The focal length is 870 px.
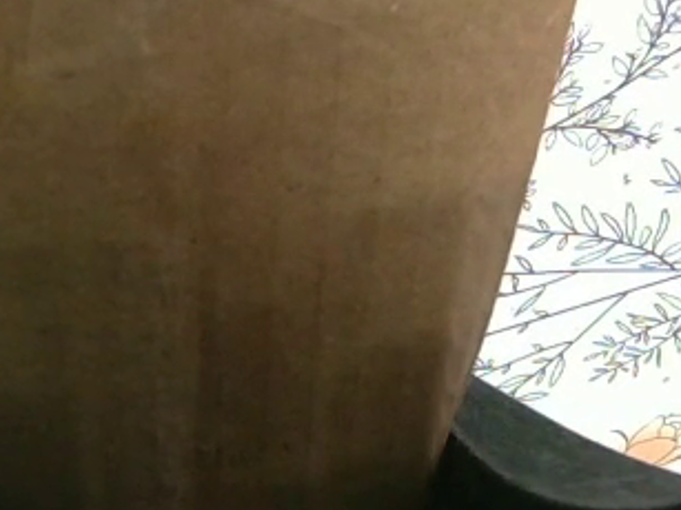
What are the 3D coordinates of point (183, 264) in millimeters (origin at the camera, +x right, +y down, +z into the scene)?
(-14, 1, 75)

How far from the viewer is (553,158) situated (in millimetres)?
181

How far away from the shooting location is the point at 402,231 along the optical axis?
0.079 m

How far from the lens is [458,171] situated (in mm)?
79

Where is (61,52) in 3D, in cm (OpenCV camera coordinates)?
(-2.2, -1.6, 6.5)

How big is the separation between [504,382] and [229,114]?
0.154m

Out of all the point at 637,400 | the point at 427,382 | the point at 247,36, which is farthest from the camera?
the point at 637,400

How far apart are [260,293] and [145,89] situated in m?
0.021

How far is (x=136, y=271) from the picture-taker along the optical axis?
0.074 metres

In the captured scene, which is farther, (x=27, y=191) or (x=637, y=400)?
(x=637, y=400)

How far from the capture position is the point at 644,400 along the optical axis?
22.1cm

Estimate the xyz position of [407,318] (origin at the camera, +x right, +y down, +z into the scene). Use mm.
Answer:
(6, 6, 84)

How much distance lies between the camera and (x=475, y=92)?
0.249 feet

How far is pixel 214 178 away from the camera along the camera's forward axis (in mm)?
72

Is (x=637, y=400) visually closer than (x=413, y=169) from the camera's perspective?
No

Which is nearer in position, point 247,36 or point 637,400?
point 247,36

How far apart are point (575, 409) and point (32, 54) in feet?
0.594

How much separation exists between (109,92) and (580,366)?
16.7cm

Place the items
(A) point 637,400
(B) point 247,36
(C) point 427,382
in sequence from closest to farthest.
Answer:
(B) point 247,36 < (C) point 427,382 < (A) point 637,400

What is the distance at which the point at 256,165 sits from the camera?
0.237 feet

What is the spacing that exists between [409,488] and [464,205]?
0.029 metres

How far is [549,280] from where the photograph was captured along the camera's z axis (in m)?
0.197

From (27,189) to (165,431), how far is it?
0.027 meters
